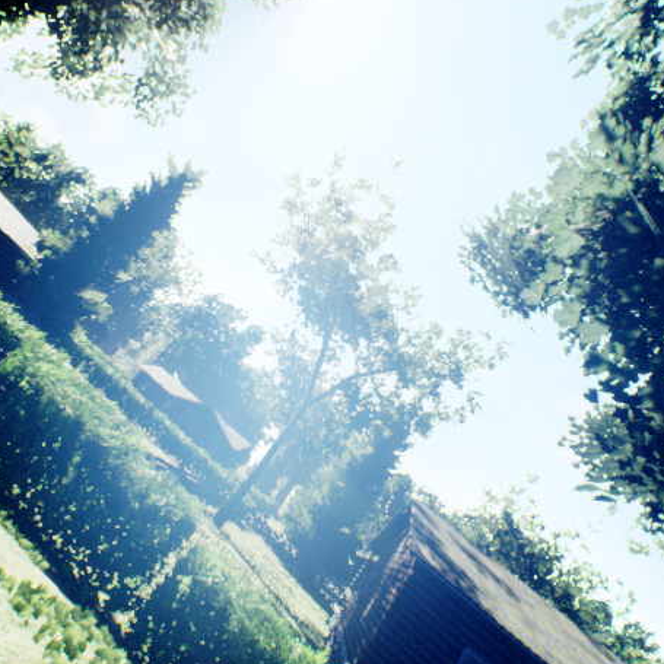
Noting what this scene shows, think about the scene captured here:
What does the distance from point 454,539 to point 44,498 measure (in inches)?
564

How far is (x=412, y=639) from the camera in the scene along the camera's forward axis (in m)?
13.6

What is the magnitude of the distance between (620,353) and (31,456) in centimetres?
1093

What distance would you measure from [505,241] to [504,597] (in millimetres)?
10898

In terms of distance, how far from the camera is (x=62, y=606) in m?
4.09

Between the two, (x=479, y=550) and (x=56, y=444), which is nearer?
(x=56, y=444)

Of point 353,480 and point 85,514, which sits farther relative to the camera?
point 353,480

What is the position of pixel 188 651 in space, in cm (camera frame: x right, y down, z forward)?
(-209, 456, 684)

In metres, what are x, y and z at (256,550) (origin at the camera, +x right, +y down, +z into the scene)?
(-4.92, 13.69, 29.96)

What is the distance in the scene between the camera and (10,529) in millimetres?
6442

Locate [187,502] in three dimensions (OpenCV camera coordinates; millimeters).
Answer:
(-2730, 3159, 8719)

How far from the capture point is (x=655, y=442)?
9.95 m

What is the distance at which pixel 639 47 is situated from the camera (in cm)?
1165

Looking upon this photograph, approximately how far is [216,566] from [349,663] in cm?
864

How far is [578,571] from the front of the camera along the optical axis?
48500 millimetres

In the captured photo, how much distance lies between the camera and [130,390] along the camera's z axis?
41.9 m

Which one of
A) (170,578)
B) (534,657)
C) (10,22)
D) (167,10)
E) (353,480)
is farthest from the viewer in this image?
(353,480)

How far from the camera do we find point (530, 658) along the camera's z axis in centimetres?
1353

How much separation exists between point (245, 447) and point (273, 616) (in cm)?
6656

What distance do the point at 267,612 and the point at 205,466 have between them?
3356 centimetres

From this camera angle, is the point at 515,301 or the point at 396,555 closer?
the point at 515,301

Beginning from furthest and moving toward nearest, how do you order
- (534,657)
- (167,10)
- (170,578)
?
(167,10) → (534,657) → (170,578)

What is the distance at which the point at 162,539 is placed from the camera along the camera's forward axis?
24.7 ft
